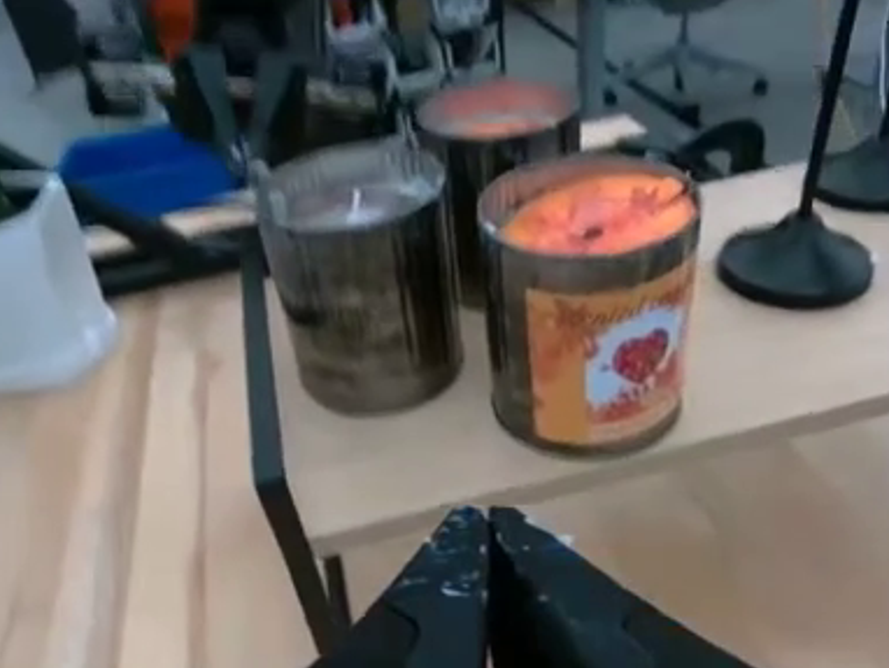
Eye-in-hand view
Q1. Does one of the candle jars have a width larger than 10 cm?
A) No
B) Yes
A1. A)

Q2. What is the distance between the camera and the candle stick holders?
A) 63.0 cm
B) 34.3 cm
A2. B)

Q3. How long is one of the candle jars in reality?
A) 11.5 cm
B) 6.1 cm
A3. A)

